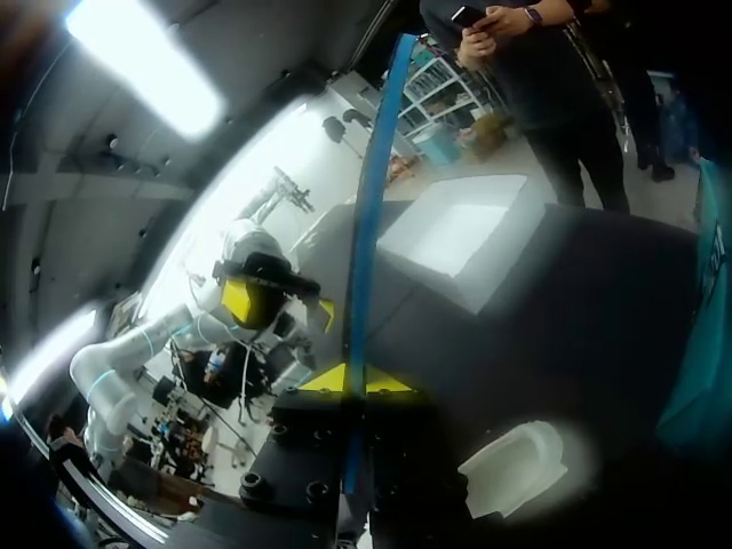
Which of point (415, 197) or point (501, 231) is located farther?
point (415, 197)

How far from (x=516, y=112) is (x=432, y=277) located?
68.3 centimetres

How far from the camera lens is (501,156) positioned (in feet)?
7.458

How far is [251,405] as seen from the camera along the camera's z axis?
2471 millimetres

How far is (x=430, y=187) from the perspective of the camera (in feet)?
2.245

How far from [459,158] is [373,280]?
3383mm

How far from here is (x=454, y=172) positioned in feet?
9.808

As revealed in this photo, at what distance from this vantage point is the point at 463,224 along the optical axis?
45.0 centimetres

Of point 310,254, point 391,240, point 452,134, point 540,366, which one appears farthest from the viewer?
point 452,134

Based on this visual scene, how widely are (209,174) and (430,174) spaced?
4.018 meters

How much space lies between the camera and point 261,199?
4.723 feet

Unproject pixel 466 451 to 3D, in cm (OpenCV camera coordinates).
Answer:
(14.5, 23.4, 23.8)

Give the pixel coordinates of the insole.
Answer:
(372, 206)

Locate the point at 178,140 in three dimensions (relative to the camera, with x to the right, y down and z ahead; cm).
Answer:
(-288.3, -220.4, 260.0)

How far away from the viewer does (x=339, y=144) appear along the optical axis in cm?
417.3

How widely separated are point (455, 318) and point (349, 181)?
4.454 metres

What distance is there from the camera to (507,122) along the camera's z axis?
2.233 metres

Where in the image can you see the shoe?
(515, 463)

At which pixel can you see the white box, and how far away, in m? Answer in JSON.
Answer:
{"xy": [458, 229], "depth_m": 0.456}

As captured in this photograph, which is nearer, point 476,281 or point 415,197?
point 476,281
